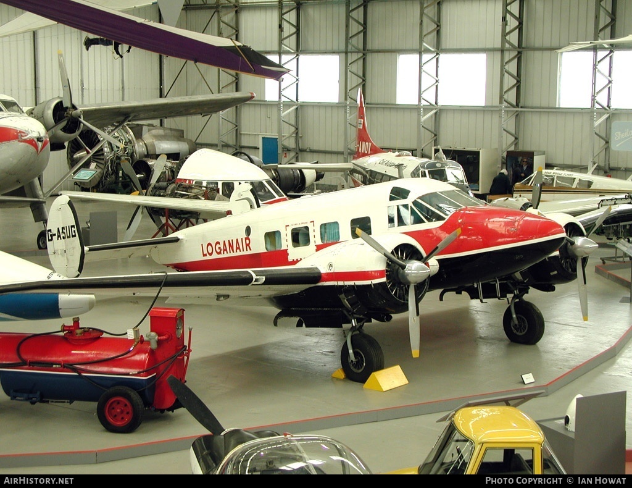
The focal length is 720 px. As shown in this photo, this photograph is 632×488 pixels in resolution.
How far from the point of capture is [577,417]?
20.1 ft

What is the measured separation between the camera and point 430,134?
3122 cm

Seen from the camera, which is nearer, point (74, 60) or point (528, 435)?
point (528, 435)

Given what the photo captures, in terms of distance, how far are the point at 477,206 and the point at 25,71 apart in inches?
1085

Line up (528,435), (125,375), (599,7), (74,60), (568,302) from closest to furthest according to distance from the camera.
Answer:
(528,435), (125,375), (568,302), (599,7), (74,60)

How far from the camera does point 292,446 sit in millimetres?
5219

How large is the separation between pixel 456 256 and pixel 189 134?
1238 inches

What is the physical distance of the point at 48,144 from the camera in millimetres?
18000

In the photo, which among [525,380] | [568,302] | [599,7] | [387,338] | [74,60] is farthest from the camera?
[74,60]

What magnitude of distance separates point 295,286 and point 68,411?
3419 mm

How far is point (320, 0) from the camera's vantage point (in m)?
33.5

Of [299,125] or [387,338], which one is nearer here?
[387,338]

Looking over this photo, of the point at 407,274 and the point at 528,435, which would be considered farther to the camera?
the point at 407,274

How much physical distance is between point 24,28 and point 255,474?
23.8 meters

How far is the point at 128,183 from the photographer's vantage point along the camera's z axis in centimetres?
2984

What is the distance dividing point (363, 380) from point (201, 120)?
3104cm

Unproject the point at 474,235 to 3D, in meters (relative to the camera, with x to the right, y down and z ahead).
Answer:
(2.33, -0.12, 10.52)

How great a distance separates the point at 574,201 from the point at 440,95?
12664mm

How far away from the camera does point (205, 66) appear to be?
38.5 m

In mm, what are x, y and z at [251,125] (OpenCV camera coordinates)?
(-3344, -6160, 37219)

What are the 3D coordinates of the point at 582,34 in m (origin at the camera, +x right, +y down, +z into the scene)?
(9.89, -7.77, 26.61)

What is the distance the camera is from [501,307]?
1486cm

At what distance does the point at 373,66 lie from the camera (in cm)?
3259
